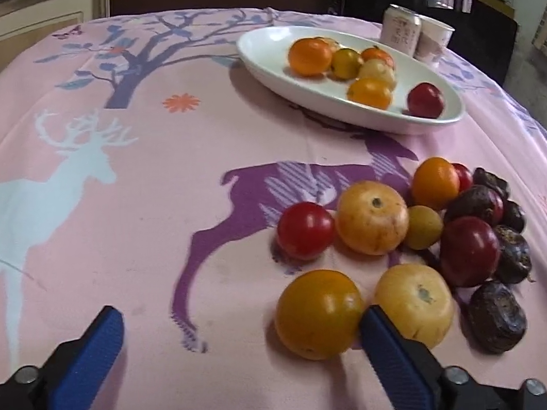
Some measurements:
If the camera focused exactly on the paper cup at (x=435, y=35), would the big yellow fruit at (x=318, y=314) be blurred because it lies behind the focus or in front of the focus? In front of the focus.
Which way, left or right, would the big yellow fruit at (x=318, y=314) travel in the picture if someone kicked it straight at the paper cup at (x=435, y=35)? Right.
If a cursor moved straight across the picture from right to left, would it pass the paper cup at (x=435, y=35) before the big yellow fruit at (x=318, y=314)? Yes.
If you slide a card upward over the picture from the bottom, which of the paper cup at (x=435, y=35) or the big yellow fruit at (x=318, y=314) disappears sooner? The big yellow fruit.
